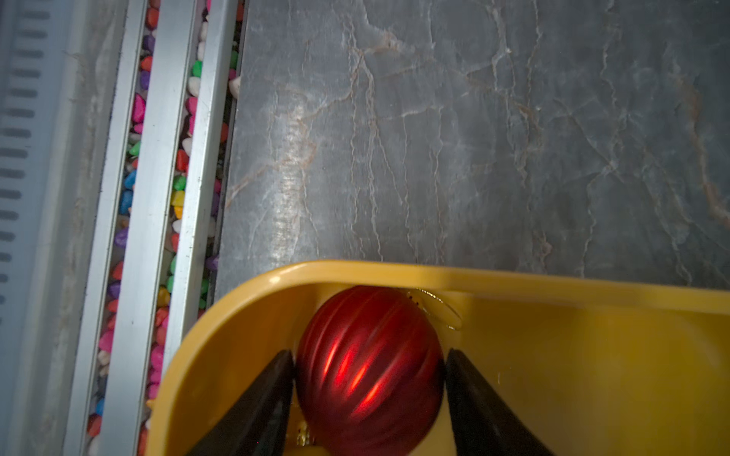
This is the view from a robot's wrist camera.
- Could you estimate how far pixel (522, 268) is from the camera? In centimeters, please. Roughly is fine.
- About 13 cm from the camera.
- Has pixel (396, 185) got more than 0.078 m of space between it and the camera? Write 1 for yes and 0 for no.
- 1
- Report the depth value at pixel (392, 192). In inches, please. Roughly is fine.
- I'd say 5 in.
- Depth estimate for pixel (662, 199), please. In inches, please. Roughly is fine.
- 5 in or so.
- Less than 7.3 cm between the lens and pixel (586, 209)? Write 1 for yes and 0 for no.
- 0
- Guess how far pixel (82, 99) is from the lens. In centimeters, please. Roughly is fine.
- I'd say 15 cm.
